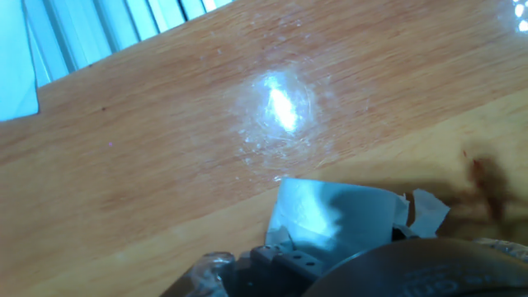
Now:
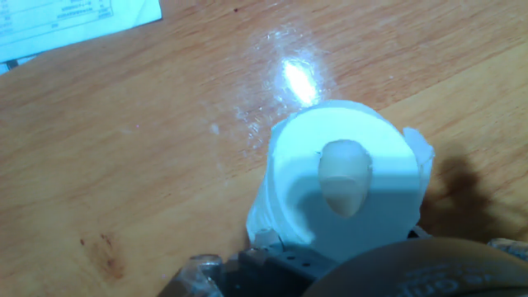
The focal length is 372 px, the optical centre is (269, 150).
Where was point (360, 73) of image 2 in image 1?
[209, 172]
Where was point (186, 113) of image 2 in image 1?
[56, 197]
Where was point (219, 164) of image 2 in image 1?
[82, 246]
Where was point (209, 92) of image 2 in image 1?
[76, 180]
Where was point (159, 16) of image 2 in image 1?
[36, 111]
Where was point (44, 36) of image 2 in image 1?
out of view
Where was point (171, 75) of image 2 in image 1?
[44, 163]
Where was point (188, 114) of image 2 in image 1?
[57, 198]
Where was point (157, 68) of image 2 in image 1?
[32, 155]
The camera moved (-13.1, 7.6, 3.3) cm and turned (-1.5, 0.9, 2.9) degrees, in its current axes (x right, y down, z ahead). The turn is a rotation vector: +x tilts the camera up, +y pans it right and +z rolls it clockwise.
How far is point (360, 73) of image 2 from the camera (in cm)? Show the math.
In image 1: (209, 172)
Lens distortion: small
Without the rotation = (209, 172) rotated by (1.5, -0.9, -2.9) degrees = (204, 165)
Shift in x = 204 − 360 = -156 px
Pixels from centre = 204 − 269 = -65 px
Depth = (focal length × move right − pixels from centre × move ahead) / shift = (372 × (-13.1) − (-65) × 3.3) / (-156) = (-4873.2 − (-214.5)) / (-156) = -4658.7 / (-156) = 29.9 cm
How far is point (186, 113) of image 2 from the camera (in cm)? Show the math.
In image 1: (56, 197)
Lens distortion: small
Without the rotation = (56, 197) rotated by (1.5, -0.9, -2.9) degrees = (51, 198)
Shift in x = 51 − 186 = -135 px
Pixels from centre = 51 − 269 = -218 px
Depth = (focal length × move right − pixels from centre × move ahead) / shift = (372 × (-13.1) − (-218) × 3.3) / (-135) = (-4873.2 − (-719.4)) / (-135) = -4153.8 / (-135) = 30.8 cm
